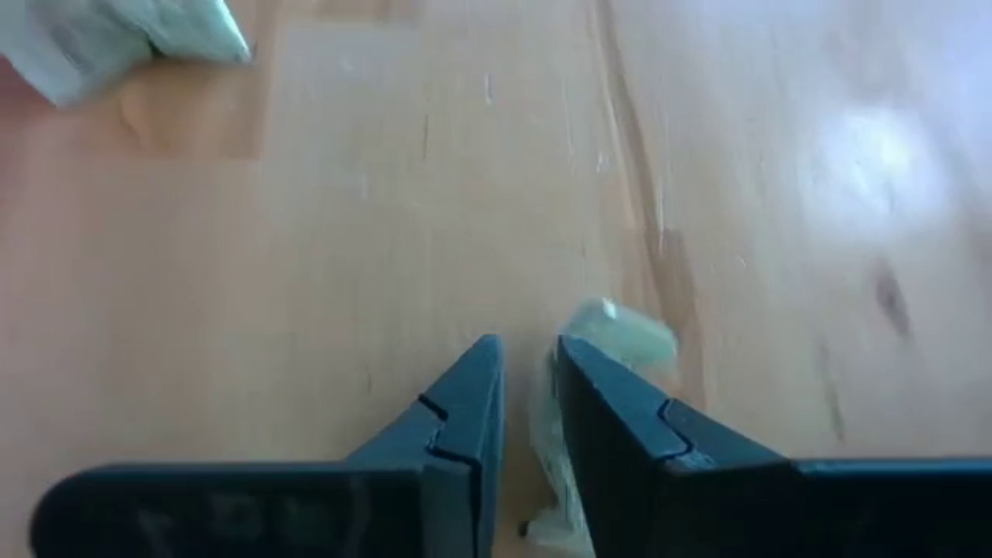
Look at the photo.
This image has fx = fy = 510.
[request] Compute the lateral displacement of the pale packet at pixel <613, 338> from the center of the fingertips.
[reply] right by 0.02 m
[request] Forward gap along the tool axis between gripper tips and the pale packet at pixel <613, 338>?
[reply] roughly 0.01 m
